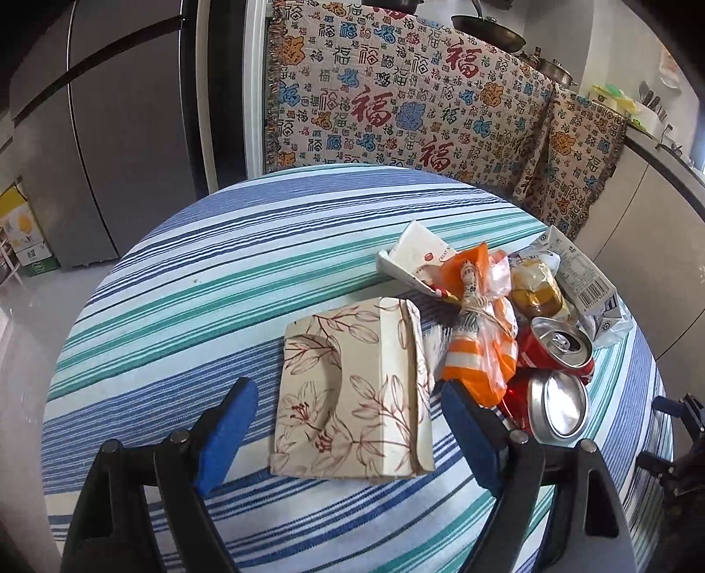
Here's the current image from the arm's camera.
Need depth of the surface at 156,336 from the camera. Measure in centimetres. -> ~15.4 cm
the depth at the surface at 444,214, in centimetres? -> ~30.3 cm
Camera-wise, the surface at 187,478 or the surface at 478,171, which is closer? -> the surface at 187,478
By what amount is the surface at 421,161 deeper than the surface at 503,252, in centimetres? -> ~62.2 cm
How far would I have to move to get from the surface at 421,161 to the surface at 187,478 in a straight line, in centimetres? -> ~94.7 cm
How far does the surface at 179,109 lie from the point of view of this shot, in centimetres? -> ~47.7 cm
